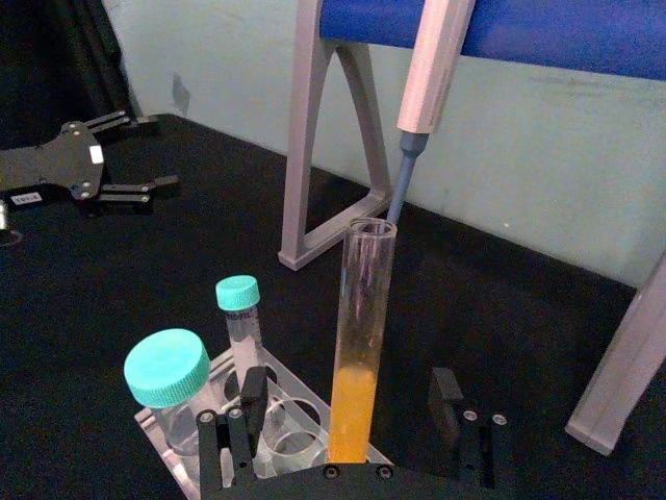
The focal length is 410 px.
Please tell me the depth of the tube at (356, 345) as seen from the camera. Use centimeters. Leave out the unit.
16

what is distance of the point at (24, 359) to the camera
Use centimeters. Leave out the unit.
33

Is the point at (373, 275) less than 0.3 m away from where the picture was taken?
yes

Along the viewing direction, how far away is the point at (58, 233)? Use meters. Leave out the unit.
0.48

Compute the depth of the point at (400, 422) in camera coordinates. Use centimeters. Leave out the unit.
28

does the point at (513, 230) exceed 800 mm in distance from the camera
no

